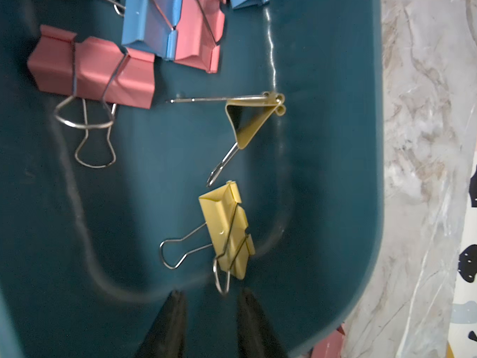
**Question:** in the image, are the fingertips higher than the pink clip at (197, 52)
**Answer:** No

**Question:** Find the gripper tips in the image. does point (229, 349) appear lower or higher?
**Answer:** Lower

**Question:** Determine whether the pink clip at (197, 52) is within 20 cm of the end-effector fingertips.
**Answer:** Yes

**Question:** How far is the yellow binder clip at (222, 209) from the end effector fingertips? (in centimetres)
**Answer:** 5.4 cm

